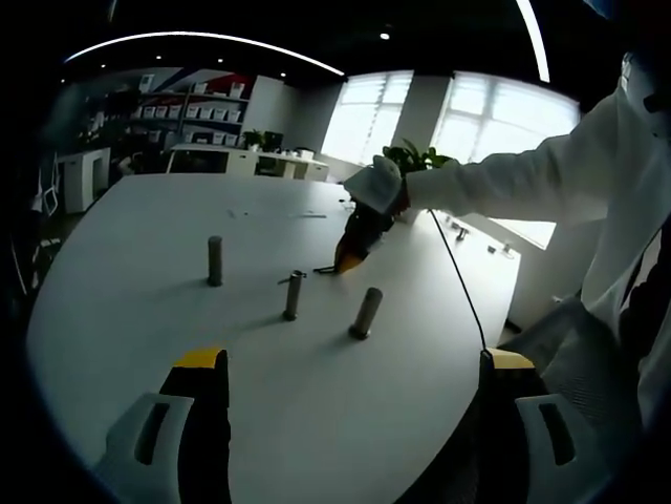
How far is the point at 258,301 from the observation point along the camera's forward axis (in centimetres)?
26.6

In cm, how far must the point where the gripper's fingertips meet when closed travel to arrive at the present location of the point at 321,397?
9.9

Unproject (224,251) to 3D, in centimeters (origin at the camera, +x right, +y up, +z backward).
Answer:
(-21.6, 1.0, -34.2)

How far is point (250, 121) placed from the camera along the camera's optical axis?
424.3 cm

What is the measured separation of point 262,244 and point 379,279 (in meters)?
0.23

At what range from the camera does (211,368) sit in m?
0.07

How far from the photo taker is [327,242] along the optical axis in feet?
1.66

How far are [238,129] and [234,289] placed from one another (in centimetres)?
554.3

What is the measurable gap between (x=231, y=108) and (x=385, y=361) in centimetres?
580.7

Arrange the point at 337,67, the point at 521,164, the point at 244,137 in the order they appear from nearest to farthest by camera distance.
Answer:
the point at 521,164, the point at 244,137, the point at 337,67

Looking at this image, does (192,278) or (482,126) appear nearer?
(192,278)

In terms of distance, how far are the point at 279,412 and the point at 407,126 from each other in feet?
10.85

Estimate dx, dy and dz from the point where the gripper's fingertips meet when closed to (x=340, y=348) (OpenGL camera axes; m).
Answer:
(-0.015, -0.047, -0.127)

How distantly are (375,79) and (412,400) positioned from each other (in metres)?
4.45

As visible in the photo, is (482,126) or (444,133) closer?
(482,126)

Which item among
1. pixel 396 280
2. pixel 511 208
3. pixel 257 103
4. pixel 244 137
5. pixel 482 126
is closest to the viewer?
pixel 511 208

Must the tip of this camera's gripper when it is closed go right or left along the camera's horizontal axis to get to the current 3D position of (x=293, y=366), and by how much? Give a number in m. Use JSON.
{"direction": "left", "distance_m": 0.060}

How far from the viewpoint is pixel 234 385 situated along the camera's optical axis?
156 millimetres

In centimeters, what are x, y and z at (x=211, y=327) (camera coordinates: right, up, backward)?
(-15.3, -7.7, -20.3)

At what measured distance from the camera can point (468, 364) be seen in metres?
0.26

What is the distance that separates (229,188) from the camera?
2.281 ft

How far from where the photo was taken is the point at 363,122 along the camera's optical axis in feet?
11.08

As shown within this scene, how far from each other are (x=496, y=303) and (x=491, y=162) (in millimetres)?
374

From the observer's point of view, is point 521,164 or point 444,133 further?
point 444,133

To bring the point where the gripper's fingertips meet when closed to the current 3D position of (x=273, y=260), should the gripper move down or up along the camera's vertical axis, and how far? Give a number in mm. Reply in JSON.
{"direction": "up", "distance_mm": 52}

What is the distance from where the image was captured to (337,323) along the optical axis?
27.8 cm

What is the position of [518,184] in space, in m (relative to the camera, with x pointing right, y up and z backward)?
(0.248, 0.107, -0.245)
